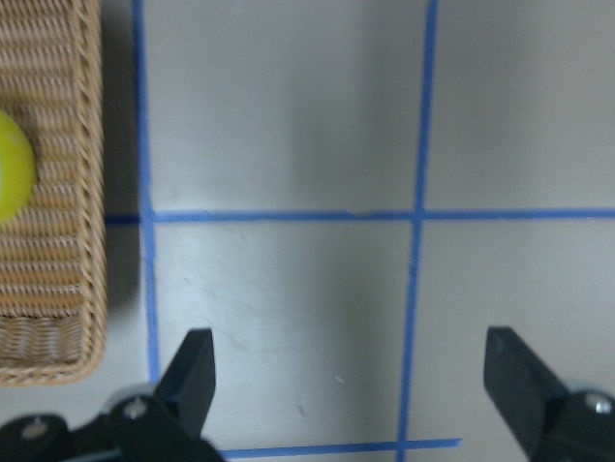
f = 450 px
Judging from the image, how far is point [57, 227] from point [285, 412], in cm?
Roughly 29.3 centimetres in a straight line.
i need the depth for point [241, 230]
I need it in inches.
It's roughly 17.7 inches from the lens.
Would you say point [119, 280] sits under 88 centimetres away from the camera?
yes
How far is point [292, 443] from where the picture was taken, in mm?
About 488 millimetres.
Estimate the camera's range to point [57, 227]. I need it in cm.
Close to 41.2 centimetres.
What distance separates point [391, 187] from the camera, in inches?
17.6 inches.
